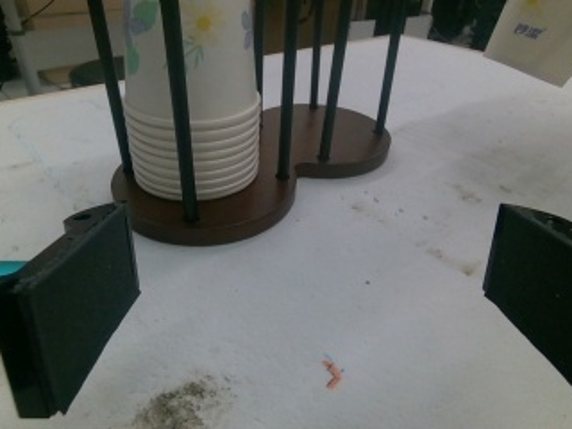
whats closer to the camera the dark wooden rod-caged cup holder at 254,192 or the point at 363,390 The point at 363,390, I think.
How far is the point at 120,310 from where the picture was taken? About 8.8 centimetres from the camera.
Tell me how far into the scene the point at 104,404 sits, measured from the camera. Approximately 12.5 centimetres.
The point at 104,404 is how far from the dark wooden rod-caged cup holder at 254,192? It comes to 12.7 centimetres.
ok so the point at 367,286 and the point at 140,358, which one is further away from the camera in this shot Farther: the point at 367,286
